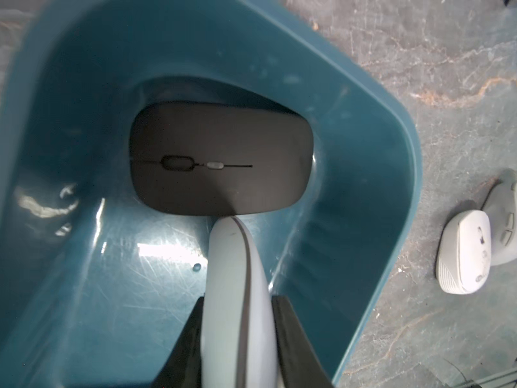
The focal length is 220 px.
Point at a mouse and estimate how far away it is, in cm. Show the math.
Location: (238, 302)
Edge pixels: (203, 303), (271, 301)
Size in pixels = sqrt((271 - 203)^2 + (303 - 301)^2) = 68 px
True size ≈ 2.3 cm
Distance = focal length * true size / size in pixels = 220 * 2.3 / 68 = 7.4 cm
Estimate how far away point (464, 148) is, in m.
0.225
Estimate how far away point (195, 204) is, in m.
0.119
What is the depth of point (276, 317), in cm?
7.9
